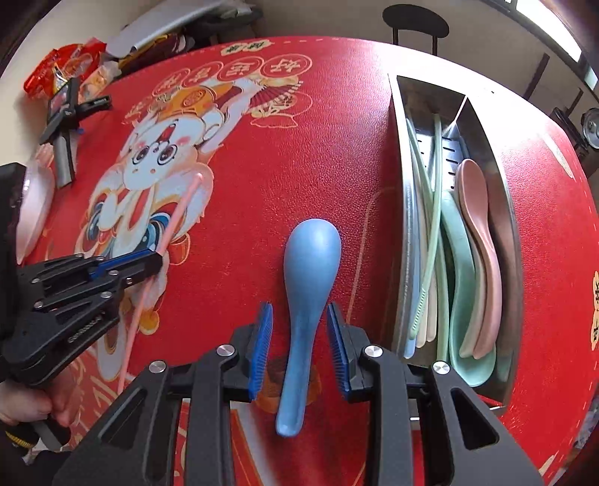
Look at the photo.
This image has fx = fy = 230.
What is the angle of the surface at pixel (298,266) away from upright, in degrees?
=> 70
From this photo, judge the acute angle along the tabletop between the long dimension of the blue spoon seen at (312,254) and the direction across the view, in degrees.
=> 87
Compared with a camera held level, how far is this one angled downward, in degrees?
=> 70
